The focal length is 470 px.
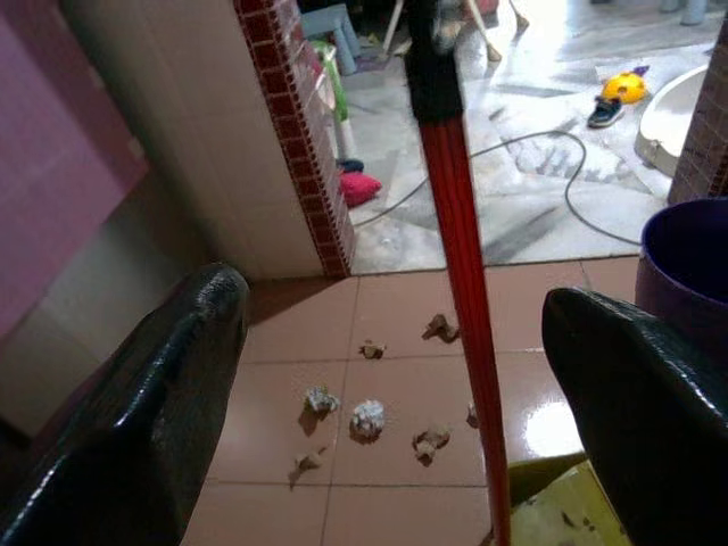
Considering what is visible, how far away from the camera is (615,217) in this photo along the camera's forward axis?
3.877 feet

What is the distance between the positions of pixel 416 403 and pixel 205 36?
819mm

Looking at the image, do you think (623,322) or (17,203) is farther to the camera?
(17,203)

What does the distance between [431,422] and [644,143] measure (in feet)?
3.367

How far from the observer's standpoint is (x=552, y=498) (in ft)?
2.482

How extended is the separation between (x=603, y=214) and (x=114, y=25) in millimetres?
1184

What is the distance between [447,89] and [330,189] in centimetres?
94.5

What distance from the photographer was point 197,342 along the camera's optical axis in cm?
7.2

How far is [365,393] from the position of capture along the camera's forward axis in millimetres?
970

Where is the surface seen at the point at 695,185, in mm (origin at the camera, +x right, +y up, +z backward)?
(750, 196, -1057)

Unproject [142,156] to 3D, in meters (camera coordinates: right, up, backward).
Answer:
(-0.454, 0.232, -0.931)

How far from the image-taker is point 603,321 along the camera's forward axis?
3.15 inches

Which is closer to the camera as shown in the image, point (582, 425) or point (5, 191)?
point (582, 425)

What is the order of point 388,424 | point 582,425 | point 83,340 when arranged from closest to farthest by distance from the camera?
point 582,425 < point 83,340 < point 388,424

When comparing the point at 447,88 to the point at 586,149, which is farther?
the point at 586,149

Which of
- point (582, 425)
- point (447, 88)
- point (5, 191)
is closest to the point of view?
point (582, 425)

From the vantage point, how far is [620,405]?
0.246ft

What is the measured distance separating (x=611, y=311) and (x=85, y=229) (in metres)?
0.877

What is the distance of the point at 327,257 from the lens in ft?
3.962

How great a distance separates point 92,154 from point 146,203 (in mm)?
149

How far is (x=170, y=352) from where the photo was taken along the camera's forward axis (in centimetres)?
6.6

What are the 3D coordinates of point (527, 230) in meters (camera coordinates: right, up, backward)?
(0.417, 0.108, -1.215)

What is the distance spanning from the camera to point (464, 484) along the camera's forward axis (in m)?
0.812
